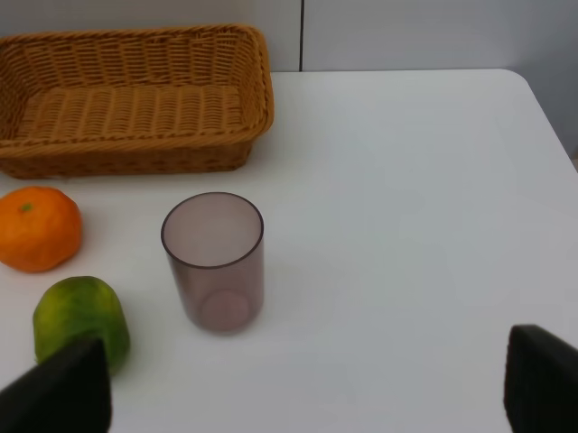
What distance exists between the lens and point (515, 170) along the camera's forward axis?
1.849ft

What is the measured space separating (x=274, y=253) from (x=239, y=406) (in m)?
0.142

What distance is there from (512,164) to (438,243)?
14.7cm

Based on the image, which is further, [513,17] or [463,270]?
[513,17]

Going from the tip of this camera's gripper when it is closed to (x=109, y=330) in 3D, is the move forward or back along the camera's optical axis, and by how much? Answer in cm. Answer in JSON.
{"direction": "forward", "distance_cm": 25.3}

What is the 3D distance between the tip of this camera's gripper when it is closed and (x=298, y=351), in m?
0.304

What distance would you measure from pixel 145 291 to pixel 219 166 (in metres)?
0.154

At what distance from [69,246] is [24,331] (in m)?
0.074

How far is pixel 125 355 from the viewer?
393mm

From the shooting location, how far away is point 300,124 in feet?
2.031

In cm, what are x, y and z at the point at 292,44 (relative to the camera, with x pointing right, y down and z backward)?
(0.6, -21.5, -66.8)

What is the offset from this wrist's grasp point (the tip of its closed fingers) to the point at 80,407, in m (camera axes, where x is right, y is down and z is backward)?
(-0.044, 0.005, 0.015)

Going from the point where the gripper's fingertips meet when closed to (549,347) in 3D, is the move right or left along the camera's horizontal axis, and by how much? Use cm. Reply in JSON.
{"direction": "right", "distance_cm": 4.4}

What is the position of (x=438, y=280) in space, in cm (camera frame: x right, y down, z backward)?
(12.8, 5.1, -46.3)

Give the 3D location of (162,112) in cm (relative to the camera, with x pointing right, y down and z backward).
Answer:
(-14.4, -12.4, -62.9)

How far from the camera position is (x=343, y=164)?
57.1 centimetres

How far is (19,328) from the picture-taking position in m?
0.429

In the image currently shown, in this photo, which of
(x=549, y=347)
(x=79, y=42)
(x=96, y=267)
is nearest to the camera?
(x=549, y=347)

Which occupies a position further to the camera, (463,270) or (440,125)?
(440,125)

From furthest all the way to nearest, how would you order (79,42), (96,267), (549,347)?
(79,42) > (96,267) > (549,347)

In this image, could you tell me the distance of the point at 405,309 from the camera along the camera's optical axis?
442mm

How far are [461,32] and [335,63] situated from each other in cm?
15.4

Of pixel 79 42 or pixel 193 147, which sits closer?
pixel 193 147

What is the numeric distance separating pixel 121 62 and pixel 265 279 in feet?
1.116

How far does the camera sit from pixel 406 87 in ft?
2.218

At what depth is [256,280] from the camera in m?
0.391

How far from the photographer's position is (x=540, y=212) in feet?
1.711
